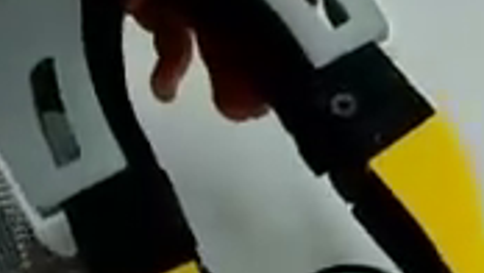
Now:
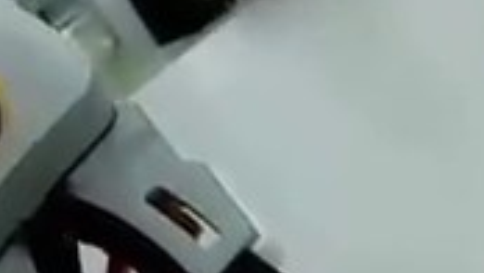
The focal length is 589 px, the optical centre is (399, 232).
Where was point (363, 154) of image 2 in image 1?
[452, 63]
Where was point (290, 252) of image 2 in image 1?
hidden
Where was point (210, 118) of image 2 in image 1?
out of view
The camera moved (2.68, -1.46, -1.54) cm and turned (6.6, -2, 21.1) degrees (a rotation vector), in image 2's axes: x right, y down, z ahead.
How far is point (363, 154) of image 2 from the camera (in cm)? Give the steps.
In image 1: (452, 63)
Lens distortion: small
Without the rotation = (452, 63) rotated by (-6.6, 2, -21.1) degrees = (420, 122)
Parallax in x = 420 - 363 = 57 px
Pixels from centre = 420 - 399 = 21 px
Depth = (focal length * move right - pixels from centre * move ahead) / parallax = (589 * 2.68 - 21 * (-1.54)) / 57 = (1578.52 - (-32.34)) / 57 = 1610.86 / 57 = 28.3 cm
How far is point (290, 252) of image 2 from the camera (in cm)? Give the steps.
In image 1: hidden, so can't triangulate
Depth: about 24.9 cm
